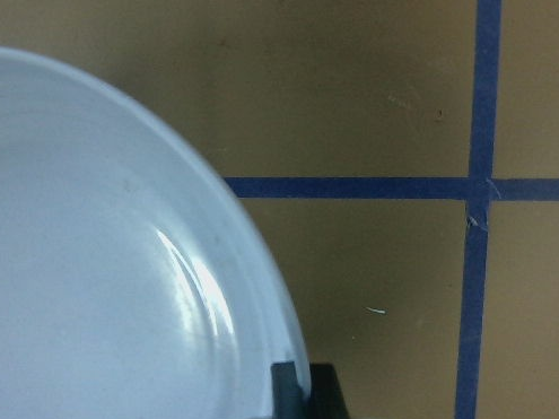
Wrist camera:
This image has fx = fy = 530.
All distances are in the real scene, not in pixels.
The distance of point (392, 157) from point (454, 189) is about 3.1 centimeters.
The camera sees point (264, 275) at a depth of 15.9 centimeters.
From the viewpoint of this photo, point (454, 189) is 23.7 centimeters away.
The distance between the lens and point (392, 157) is 23.8 centimeters.
